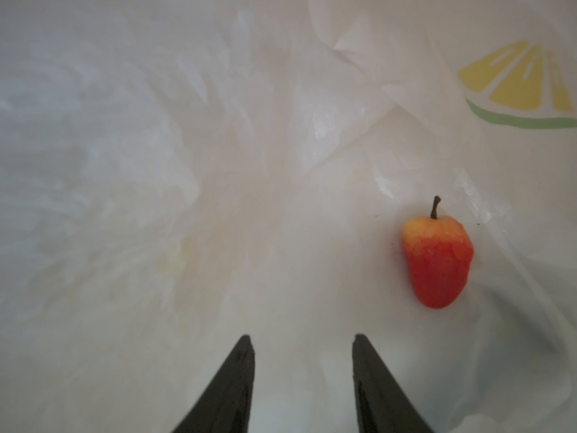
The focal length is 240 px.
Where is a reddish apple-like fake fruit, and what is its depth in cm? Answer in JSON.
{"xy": [438, 249], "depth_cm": 19.0}
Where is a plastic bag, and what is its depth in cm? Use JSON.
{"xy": [198, 156], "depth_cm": 21.9}
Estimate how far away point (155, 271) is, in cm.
18.9
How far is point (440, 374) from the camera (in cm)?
19.8
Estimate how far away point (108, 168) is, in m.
0.203
